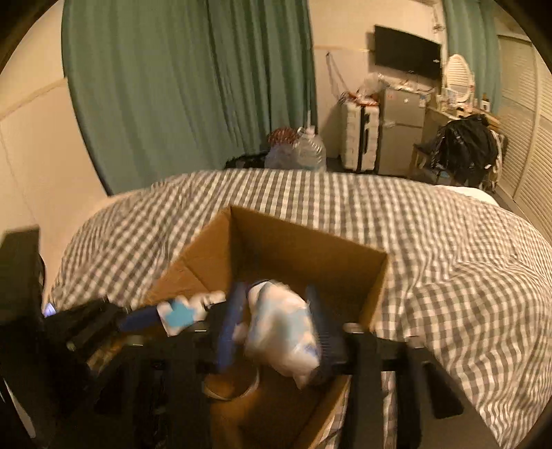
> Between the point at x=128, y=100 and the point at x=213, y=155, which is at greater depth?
the point at x=213, y=155
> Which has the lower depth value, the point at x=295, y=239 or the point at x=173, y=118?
the point at x=295, y=239
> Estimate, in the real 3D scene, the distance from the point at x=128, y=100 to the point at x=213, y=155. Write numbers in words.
one hundred four centimetres
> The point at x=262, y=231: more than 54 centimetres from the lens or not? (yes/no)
no
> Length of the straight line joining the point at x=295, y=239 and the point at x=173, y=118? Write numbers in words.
one hundred thirty-two centimetres
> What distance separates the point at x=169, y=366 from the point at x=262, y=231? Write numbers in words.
nineteen centimetres
